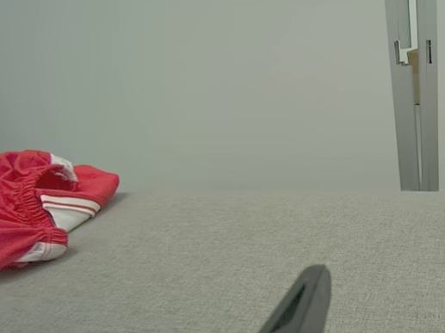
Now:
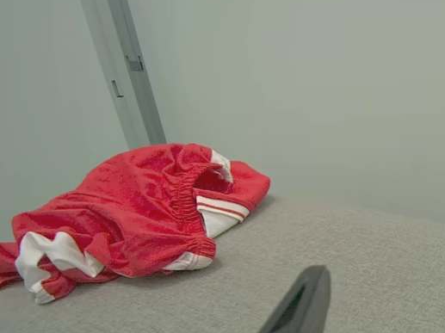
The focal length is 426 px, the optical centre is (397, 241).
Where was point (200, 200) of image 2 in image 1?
[44, 198]
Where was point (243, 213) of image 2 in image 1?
[94, 208]
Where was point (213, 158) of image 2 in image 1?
[53, 161]
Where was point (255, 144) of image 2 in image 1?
[105, 153]
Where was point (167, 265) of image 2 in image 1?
[20, 257]
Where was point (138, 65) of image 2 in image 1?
out of view
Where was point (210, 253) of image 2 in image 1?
[62, 240]
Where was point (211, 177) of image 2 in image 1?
[53, 178]
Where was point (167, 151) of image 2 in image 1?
[2, 160]
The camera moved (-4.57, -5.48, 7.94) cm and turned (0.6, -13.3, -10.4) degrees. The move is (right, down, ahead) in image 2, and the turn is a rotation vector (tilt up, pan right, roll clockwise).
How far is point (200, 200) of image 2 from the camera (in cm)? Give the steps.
In image 1: (44, 198)
Lens distortion: too large to triangulate
Depth ≈ 42.9 cm
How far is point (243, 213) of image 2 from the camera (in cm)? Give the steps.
In image 1: (94, 208)
Lens distortion: too large to triangulate
Depth ≈ 47.0 cm
